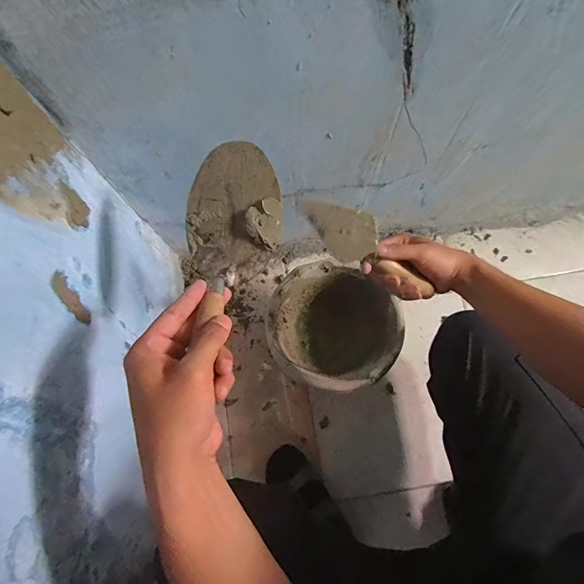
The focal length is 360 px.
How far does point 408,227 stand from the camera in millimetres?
906

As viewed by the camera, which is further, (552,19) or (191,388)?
(552,19)

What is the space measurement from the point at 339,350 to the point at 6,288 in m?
0.675

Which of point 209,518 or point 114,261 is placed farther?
point 114,261

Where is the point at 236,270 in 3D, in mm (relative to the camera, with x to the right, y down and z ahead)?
(-61, -23, 396)

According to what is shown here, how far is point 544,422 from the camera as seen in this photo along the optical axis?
20.09 inches

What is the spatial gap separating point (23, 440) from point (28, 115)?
0.333m

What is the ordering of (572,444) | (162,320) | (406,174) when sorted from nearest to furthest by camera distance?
(162,320) < (572,444) < (406,174)

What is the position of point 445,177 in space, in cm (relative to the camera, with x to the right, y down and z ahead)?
(29.7, -22.1, 70.6)

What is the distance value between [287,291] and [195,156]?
300 mm

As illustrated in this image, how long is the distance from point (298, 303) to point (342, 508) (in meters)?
0.438

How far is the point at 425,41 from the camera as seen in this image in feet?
1.401

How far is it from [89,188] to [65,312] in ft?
0.643

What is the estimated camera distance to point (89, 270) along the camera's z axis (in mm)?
468

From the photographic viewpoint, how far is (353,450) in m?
0.800

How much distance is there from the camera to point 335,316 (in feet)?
2.831

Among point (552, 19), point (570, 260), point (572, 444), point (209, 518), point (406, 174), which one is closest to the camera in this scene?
point (209, 518)

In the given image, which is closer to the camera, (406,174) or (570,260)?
(406,174)

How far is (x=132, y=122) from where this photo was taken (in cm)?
46.4

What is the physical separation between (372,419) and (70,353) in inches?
24.68

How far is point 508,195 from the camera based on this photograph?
88.8 centimetres

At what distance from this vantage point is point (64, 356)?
39.3cm

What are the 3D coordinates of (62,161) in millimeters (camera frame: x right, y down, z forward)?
(-282, -160, 447)
